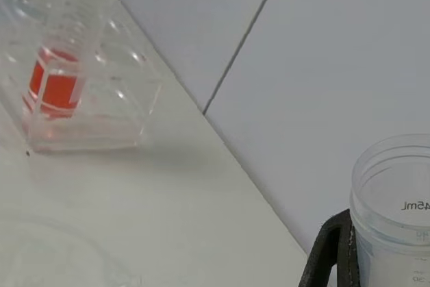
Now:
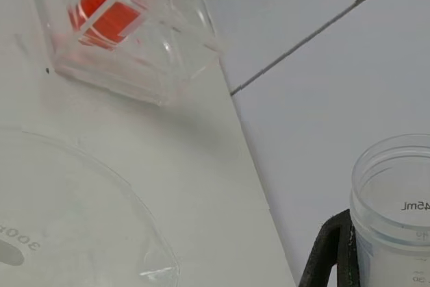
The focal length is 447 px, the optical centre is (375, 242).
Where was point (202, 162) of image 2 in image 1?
[190, 183]
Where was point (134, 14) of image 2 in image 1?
[72, 80]
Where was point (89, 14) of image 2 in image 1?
[38, 94]
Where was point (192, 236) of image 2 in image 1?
[196, 250]
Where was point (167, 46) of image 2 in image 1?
[121, 94]
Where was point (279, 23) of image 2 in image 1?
[218, 32]
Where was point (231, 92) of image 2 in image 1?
[203, 111]
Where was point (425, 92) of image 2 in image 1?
[360, 45]
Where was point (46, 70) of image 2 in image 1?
[27, 153]
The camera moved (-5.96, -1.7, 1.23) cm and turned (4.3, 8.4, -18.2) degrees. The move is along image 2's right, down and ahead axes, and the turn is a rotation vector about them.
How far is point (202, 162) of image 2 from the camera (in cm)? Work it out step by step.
Match in image 1: (190, 183)
Lens distortion: small
Corrected for the turn = (190, 183) rotated by (-4.3, -8.4, 18.2) degrees = (137, 145)
Parallax in x = 137 − 202 = -65 px
Pixels from centre = 137 − 375 = -238 px
Depth = (focal length × move right − pixels from centre × move ahead) / parallax = (447 × (-5.96) − (-238) × 1.23) / (-65) = (-2664.12 − (-292.74)) / (-65) = -2371.38 / (-65) = 36.5 cm
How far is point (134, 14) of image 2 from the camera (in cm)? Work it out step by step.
Match in image 1: (72, 80)
Lens distortion: too large to triangulate
Depth by eye ≈ 26.6 cm
